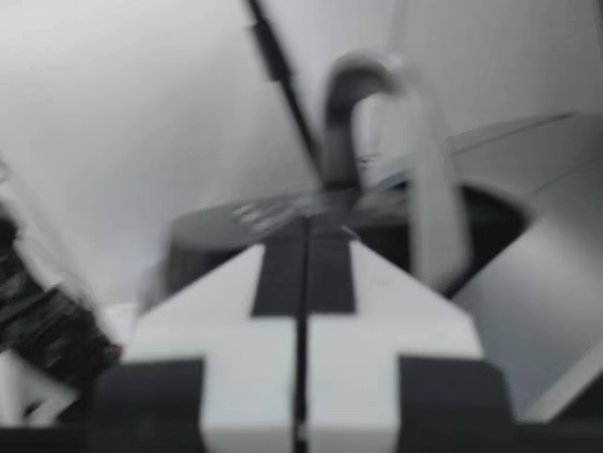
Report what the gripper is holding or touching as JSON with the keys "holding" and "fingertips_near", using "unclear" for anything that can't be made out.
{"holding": "unclear", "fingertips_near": "dark rounded object with a curved grey metal piece"}
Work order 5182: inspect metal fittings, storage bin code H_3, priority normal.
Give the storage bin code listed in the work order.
H_3
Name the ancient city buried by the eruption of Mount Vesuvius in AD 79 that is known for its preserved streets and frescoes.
Pompeii
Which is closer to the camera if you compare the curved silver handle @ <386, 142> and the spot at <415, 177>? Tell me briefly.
The closer one is the spot at <415, 177>.
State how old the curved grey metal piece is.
Can't tell from the photo.
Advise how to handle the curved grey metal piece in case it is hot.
Check for heat before touching.
